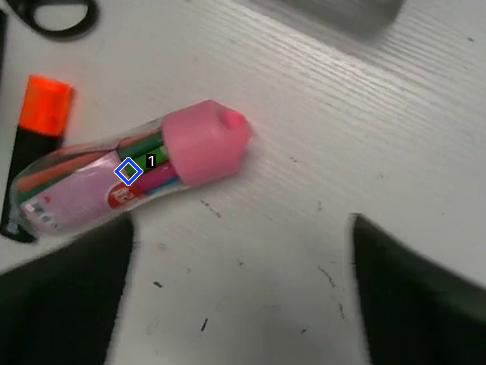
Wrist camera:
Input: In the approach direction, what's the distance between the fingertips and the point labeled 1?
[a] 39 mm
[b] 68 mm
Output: [b] 68 mm
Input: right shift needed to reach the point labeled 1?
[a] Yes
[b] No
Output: [b] No
